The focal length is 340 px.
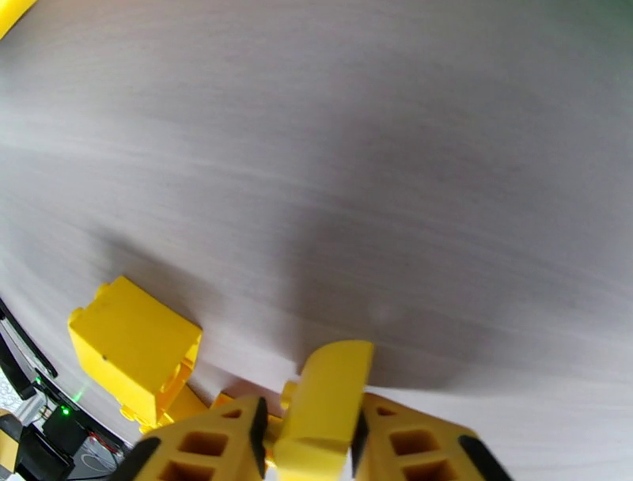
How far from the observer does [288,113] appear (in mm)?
63

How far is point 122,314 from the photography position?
96 mm

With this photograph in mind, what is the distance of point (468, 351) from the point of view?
0.259 feet

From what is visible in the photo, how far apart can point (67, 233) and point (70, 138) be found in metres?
0.04

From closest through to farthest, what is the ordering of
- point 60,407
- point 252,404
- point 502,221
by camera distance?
point 502,221, point 252,404, point 60,407

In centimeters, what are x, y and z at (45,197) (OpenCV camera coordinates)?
(-11.5, -2.0, 10.4)

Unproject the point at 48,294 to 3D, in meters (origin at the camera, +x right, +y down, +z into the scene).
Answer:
(-0.163, 0.031, 0.151)

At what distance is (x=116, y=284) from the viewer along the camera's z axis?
0.10m

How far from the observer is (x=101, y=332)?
0.09 m

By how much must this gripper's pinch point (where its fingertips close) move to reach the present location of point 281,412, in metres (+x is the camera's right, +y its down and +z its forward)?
(-0.015, 0.018, 0.031)

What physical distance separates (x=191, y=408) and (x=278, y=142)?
0.401 ft

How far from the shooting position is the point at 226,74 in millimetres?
62

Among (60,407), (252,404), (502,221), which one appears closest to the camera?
(502,221)

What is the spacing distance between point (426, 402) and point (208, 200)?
89 mm

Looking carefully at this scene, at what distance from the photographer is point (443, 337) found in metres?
0.08

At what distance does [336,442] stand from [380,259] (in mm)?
44

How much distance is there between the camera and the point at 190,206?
0.08 meters

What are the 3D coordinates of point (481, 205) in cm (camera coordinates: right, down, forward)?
(3.3, -0.8, 6.0)

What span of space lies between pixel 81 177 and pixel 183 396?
0.10 meters

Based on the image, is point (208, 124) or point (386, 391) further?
point (386, 391)

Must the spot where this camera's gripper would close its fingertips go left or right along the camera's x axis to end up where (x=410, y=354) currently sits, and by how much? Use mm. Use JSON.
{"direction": "right", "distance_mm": 24}

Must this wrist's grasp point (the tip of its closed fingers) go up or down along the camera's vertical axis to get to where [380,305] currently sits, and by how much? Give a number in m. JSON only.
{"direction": "up", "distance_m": 0.034}

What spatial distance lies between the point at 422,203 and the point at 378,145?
0.01 metres

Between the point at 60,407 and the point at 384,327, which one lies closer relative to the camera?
the point at 384,327

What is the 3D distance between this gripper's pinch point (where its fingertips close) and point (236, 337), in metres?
0.04

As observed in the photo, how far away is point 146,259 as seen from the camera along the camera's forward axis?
3.84 inches
